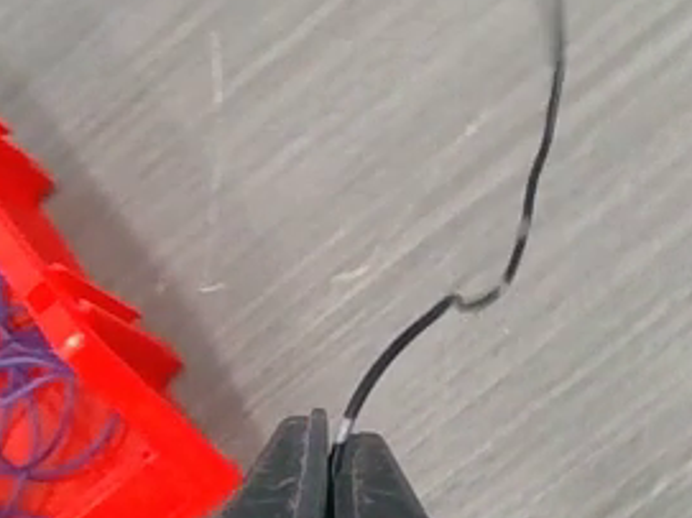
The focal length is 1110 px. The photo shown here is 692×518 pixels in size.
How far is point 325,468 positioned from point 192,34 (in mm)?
299

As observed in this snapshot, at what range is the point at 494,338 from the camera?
0.330 metres

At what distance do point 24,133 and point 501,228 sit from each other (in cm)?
18.5

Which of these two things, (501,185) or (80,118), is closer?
(501,185)

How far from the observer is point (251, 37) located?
1.287 ft

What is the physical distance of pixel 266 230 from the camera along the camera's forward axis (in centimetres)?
36.6

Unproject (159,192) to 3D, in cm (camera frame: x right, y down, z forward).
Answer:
(-6.4, -2.2, 38.4)

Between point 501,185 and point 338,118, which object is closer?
point 501,185

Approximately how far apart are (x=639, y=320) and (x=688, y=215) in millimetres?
34

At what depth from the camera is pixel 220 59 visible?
0.394 meters

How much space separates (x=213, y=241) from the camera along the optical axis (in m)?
0.372

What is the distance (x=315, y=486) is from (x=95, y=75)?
31.8 centimetres

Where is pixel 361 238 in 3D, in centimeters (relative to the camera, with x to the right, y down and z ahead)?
(0.5, -0.6, 35.4)

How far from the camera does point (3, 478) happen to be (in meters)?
0.367

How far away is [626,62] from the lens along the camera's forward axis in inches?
13.54

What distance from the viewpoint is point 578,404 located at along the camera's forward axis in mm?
316

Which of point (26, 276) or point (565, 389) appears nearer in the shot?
point (26, 276)

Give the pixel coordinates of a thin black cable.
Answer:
(527,200)
